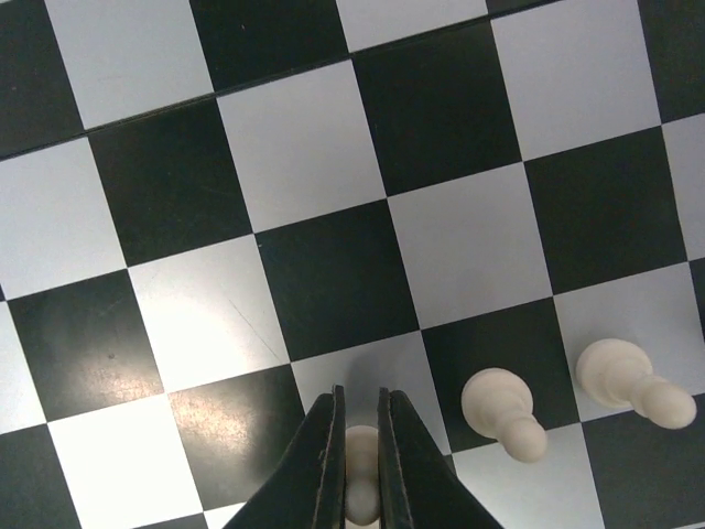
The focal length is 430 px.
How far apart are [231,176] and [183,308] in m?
0.03

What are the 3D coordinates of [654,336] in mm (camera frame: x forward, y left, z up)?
(99, -71, -16)

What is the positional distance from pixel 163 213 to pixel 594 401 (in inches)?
4.34

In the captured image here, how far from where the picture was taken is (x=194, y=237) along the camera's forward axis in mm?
100

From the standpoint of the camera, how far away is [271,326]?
10.1cm

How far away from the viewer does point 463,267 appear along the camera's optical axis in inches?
3.89

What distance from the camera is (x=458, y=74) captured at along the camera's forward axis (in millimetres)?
95

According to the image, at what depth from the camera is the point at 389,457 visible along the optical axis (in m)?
0.07

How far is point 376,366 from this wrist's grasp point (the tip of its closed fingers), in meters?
0.01

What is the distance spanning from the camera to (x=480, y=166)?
97 millimetres

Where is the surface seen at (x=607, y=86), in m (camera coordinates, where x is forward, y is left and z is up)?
(0.094, -0.057, 0.040)

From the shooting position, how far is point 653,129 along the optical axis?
0.10 metres

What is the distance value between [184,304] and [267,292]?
0.79 inches

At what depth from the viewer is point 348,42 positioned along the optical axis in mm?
95

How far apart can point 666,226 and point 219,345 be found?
0.11 meters

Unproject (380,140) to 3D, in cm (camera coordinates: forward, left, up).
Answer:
(9.7, -0.7, 2.8)

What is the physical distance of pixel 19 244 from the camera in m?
0.10

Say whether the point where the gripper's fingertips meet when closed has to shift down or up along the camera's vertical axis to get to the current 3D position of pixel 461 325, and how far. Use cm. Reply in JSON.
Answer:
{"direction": "up", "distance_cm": 1.9}

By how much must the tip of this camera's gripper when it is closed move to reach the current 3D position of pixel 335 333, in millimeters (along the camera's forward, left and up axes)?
(5, 6, 18)

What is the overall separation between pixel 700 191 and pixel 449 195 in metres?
0.06

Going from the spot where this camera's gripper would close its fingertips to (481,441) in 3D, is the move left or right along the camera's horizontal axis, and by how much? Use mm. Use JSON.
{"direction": "right", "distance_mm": 29}

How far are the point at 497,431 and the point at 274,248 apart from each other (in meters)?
0.06
